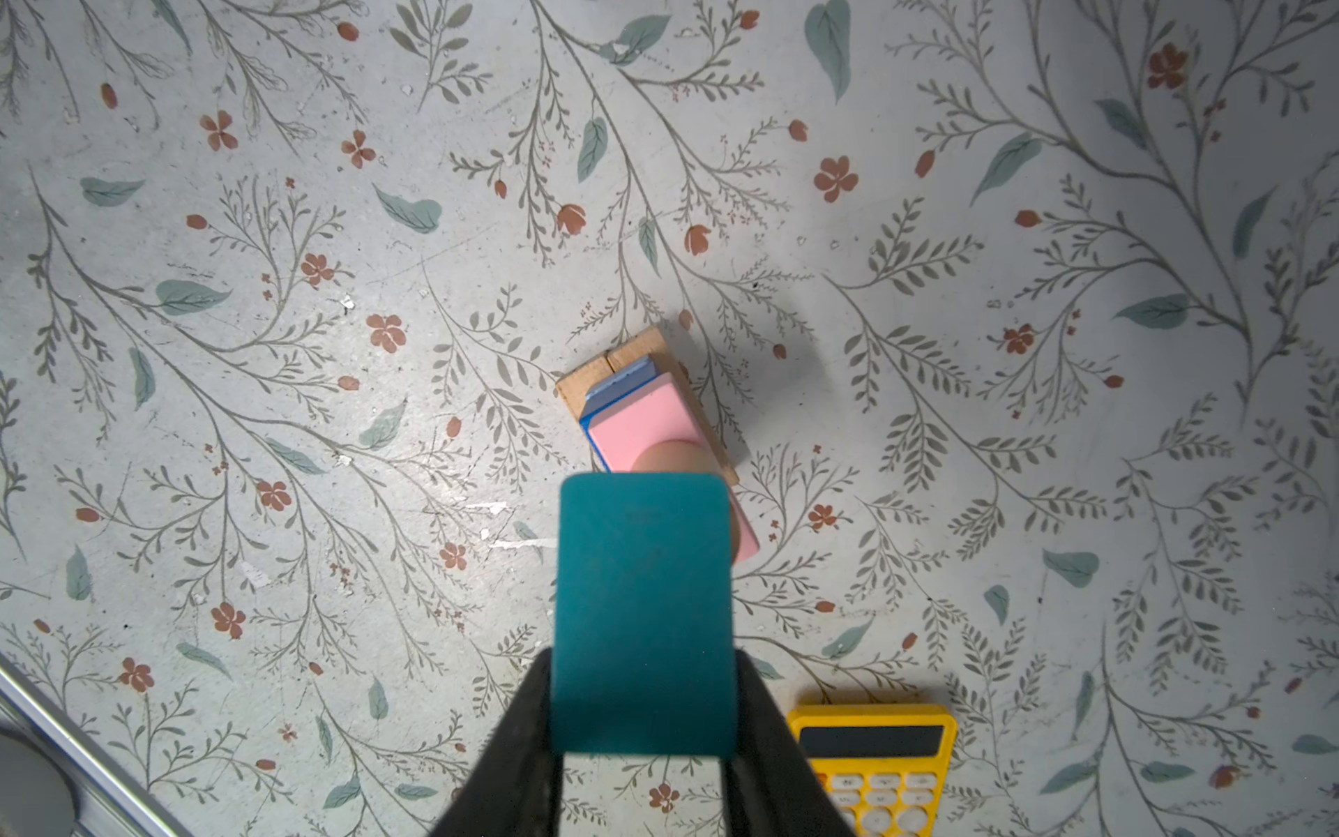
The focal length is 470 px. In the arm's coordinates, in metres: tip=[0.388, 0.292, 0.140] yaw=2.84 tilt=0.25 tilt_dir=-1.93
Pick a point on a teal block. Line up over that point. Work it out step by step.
Teal block: at (644, 632)
Where the gripper would land: (640, 676)
Offset right in the image ~ 0.000 m
Offset up in the image ~ 0.020 m
Image right, in the arm's axes = (cos(yaw), sin(yaw)) = (cos(2.84), sin(2.84)) = (-0.955, 0.297)
Image up, in the arm's axes = (-sin(yaw), cos(yaw)) = (-0.297, -0.955)
Move = offset right * image right + offset up * image up = 0.000 * (-0.955, 0.297) + 0.020 * (-0.297, -0.955) = (-0.006, -0.019) m
New position = tip + move = (0.388, 0.292) + (-0.006, -0.019) = (0.382, 0.273) m
Distance to move = sqrt((-0.006)**2 + (-0.019)**2) = 0.01992 m
Lined up already (within 0.02 m)? 0.01992 < 0.02, so yes
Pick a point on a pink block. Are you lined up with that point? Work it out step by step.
Pink block: at (648, 420)
Where the gripper would land: (640, 676)
Offset right in the image ~ 0.003 m
Offset up in the image ~ 0.037 m
Image right, in the arm's axes = (cos(yaw), sin(yaw)) = (cos(2.84), sin(2.84)) = (-0.955, 0.297)
Image up, in the arm's axes = (-sin(yaw), cos(yaw)) = (-0.297, -0.955)
Move = offset right * image right + offset up * image up = 0.003 * (-0.955, 0.297) + 0.037 * (-0.297, -0.955) = (-0.014, -0.034) m
New position = tip + move = (0.388, 0.292) + (-0.014, -0.034) = (0.374, 0.258) m
Distance to move = sqrt((-0.014)**2 + (-0.034)**2) = 0.037 m
Lined up (within 0.02 m)? 0.037 >= 0.02, so no
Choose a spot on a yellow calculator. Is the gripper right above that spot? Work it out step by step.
Yellow calculator: at (876, 751)
Where the gripper would land: (640, 676)
Offset right in the image ~ 0.124 m
Offset up in the image ~ -0.145 m
Image right, in the arm's axes = (cos(yaw), sin(yaw)) = (cos(2.84), sin(2.84)) = (-0.955, 0.297)
Image up, in the arm's axes = (-sin(yaw), cos(yaw)) = (-0.297, -0.955)
Move = offset right * image right + offset up * image up = 0.124 * (-0.955, 0.297) + (-0.145) * (-0.297, -0.955) = (-0.075, 0.175) m
New position = tip + move = (0.388, 0.292) + (-0.075, 0.175) = (0.313, 0.467) m
Distance to move = sqrt((-0.075)**2 + 0.175**2) = 0.190 m
Lined up (within 0.02 m)? 0.190 >= 0.02, so no
